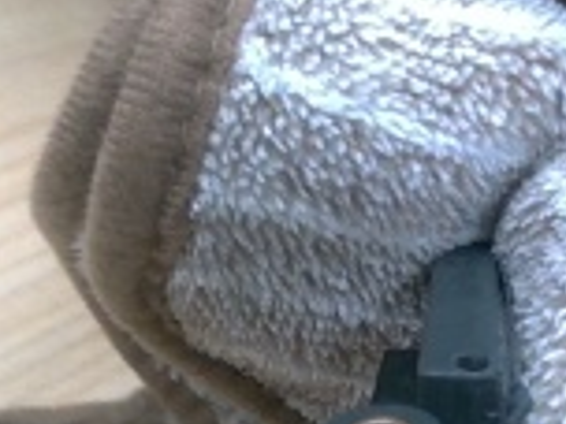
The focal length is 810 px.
The distance from the camera to the white terry towel seen at (404, 135) is 9 centimeters.
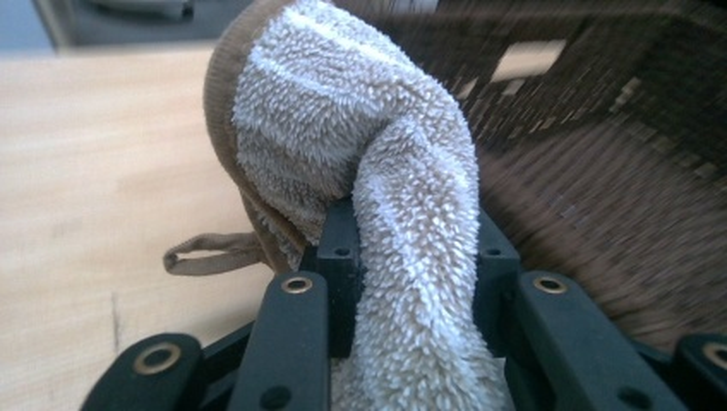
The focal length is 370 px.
The distance from the camera to the fleecy sock seen at (360, 154) is 9 centimeters.
